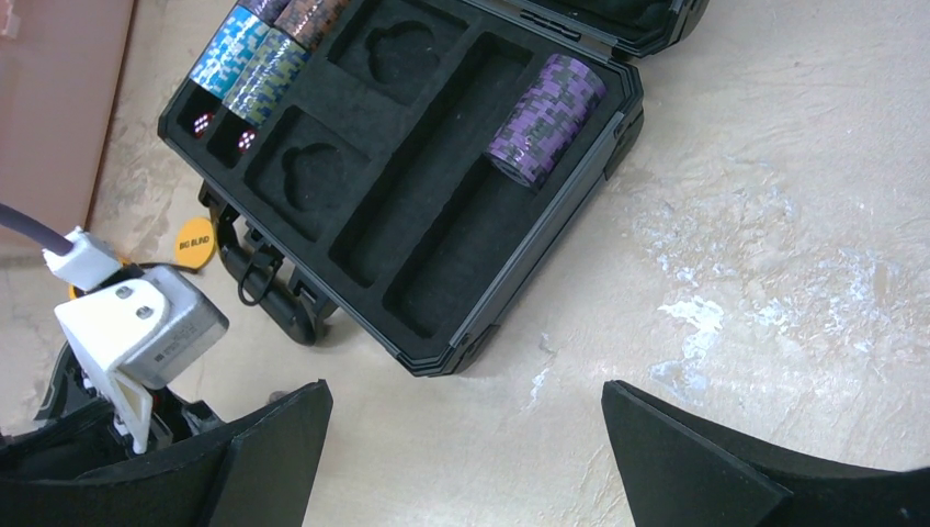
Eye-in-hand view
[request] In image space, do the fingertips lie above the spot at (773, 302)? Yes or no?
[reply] no
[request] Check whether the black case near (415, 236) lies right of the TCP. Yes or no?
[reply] no
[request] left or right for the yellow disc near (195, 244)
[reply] left
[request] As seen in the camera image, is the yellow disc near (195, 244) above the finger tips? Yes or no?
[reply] yes
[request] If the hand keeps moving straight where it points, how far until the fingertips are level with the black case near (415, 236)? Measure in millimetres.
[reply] ~140 millimetres
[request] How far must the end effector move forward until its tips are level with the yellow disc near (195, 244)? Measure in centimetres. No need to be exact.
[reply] ~24 centimetres
